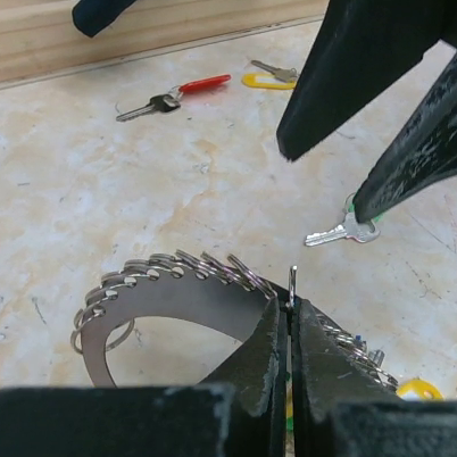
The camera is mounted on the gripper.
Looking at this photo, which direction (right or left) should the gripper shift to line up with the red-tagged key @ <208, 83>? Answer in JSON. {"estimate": "left"}
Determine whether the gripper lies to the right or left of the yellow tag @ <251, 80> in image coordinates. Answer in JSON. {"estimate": "right"}
